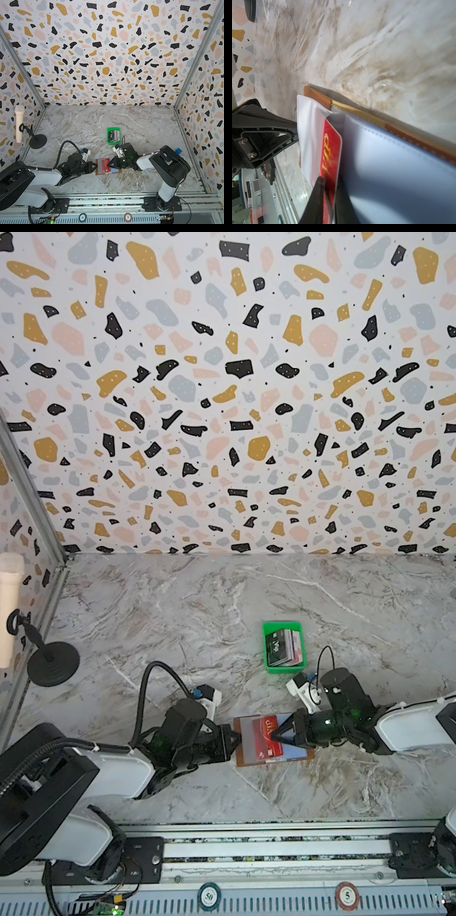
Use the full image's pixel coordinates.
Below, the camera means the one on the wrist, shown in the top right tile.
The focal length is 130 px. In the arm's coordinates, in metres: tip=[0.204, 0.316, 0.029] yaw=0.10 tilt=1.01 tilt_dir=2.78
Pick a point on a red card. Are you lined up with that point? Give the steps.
Red card: pixel (331, 147)
Going straight down, the gripper lands at: (344, 176)
Error right in the image ≈ 0.009 m (measured in the arm's xy plane; from this camera angle, the point appears left of the landing spot)
Error up in the image ≈ 0.029 m
Image right, in the arm's axes = (cos(yaw), sin(yaw)) = (cos(0.10), sin(0.10)) = (0.995, 0.100)
Image up, in the arm's axes = (-sin(yaw), cos(yaw)) = (-0.100, 0.995)
Move = error right × image right + error up × image up = 0.009 × (0.995, 0.100) + 0.029 × (-0.100, 0.995) = (0.006, 0.030) m
Goal = tip + move = (0.204, 0.316) + (0.006, 0.030) = (0.210, 0.346) m
Distance to move = √(0.006² + 0.030²) = 0.031 m
Lined up (within 0.02 m)? 0.031 ≥ 0.02, so no
